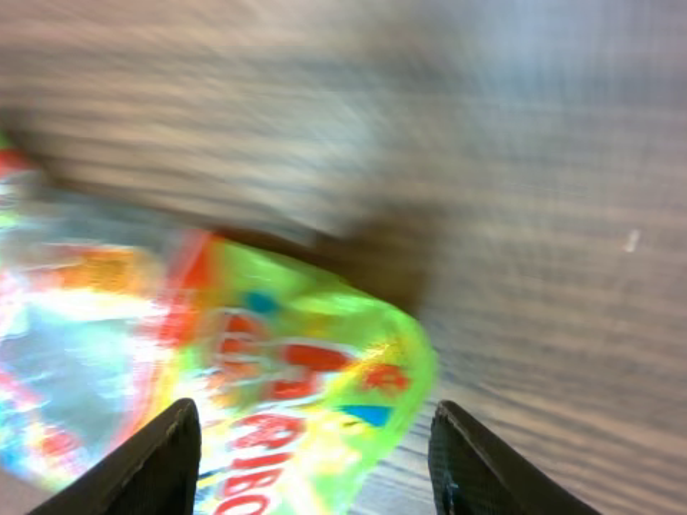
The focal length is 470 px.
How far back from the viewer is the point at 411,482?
185 millimetres

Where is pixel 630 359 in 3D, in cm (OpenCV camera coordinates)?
(9.4, 3.3, 15.8)

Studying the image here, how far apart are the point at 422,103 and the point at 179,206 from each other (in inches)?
3.51

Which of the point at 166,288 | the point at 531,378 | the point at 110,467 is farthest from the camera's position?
the point at 531,378

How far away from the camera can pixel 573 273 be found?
0.497 ft

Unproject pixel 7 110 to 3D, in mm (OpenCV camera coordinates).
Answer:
(-122, -53, 159)

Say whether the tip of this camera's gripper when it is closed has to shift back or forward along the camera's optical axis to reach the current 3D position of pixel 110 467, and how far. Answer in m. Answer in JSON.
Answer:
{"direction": "back", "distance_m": 0.031}

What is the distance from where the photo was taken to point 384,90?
141 millimetres

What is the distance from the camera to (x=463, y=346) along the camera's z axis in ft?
0.539

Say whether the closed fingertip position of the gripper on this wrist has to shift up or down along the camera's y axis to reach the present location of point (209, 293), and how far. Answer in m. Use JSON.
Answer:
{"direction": "up", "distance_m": 0.023}

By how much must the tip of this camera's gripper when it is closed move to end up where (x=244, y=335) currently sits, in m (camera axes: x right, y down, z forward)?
(-0.024, -0.011, 0.044)

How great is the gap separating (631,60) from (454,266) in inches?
2.96

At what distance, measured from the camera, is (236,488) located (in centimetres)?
15.9

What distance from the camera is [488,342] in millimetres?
162

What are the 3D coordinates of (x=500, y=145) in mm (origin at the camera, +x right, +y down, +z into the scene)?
(47, -34, 142)

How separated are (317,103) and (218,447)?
115mm

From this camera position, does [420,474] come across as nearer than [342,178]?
No

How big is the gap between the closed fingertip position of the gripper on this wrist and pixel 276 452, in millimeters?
67

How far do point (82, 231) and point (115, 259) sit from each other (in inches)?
0.67

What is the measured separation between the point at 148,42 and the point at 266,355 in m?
0.108

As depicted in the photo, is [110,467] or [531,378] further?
[531,378]

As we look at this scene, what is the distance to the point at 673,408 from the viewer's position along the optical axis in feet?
0.528

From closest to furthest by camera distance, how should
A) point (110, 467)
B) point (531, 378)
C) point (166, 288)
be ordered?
1. point (110, 467)
2. point (166, 288)
3. point (531, 378)

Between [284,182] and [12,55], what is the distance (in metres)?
0.106

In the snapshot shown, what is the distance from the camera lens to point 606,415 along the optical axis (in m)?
0.165

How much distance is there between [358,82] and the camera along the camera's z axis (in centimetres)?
14.2
